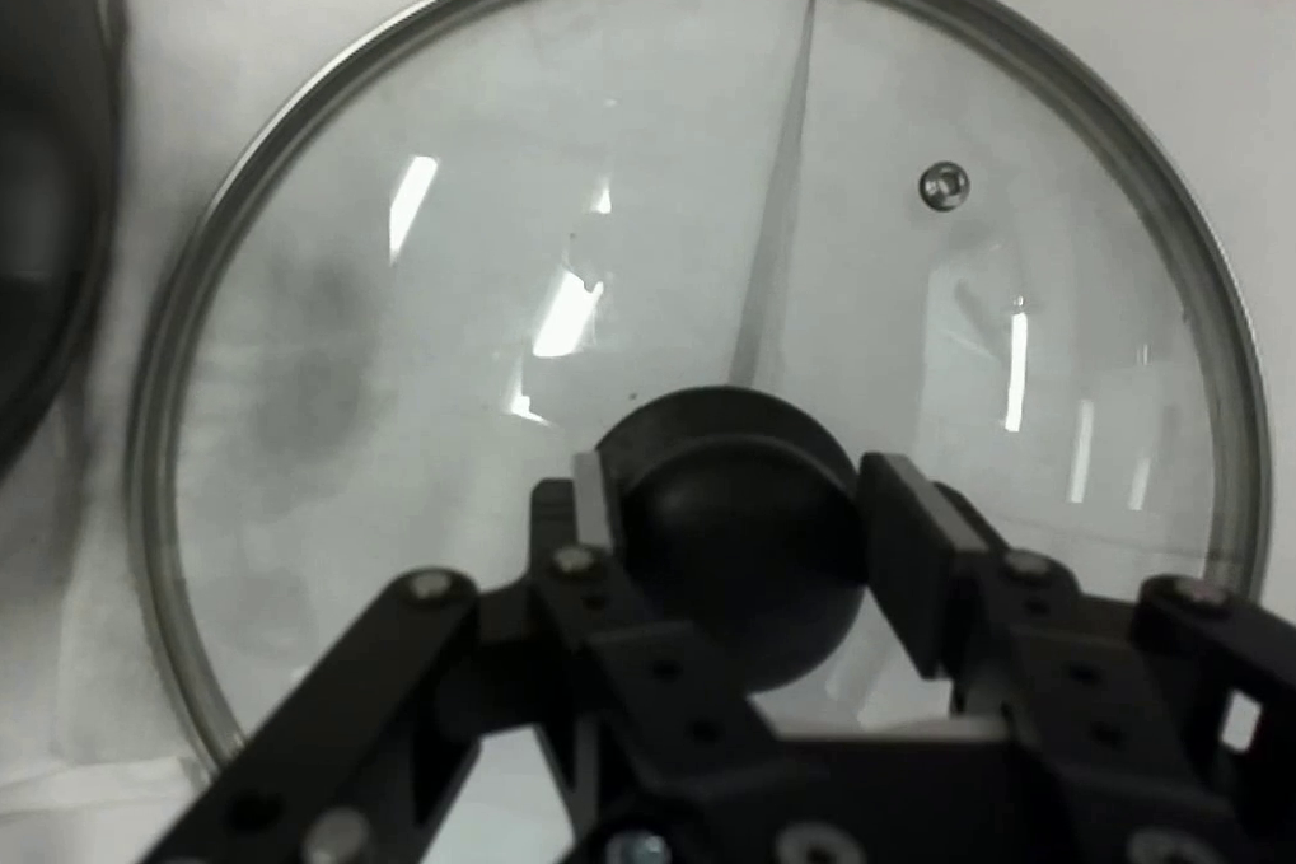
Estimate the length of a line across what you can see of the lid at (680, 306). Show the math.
Real size: about 23.4 cm
Edges: (140, 397), (1202, 220)
Size in the image = sqrt((1202 - 140)^2 + (397 - 220)^2) = 1077 px
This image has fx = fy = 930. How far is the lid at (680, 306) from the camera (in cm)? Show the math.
Depth = focal length * real size / size in the image = 930 * 23.4 / 1077 = 20.2 cm
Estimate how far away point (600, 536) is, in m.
0.135
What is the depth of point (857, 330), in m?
0.210
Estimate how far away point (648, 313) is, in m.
0.212
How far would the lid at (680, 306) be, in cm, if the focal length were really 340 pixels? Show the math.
Depth = focal length * real size / size in the image = 340 * 23.4 / 1077 = 7.4 cm
